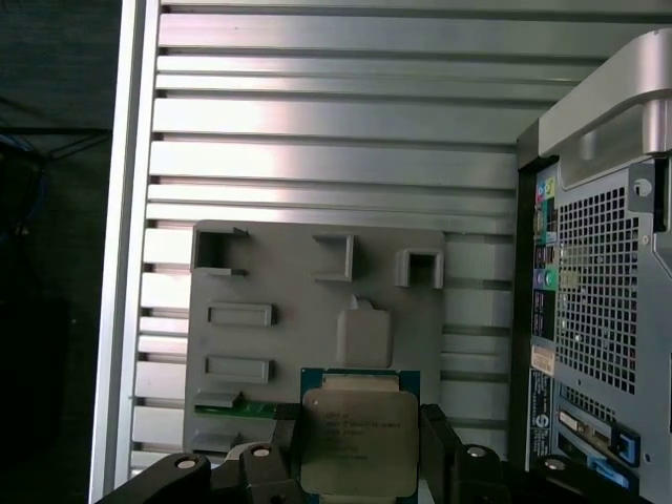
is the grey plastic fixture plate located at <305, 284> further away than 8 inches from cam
Yes.
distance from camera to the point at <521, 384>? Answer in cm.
33.5 centimetres.
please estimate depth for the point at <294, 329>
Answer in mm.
357 millimetres.
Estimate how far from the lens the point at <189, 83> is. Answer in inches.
14.9 inches.
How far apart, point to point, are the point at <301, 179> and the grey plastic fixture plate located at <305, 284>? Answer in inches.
3.6 inches.
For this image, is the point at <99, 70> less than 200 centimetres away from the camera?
Yes.
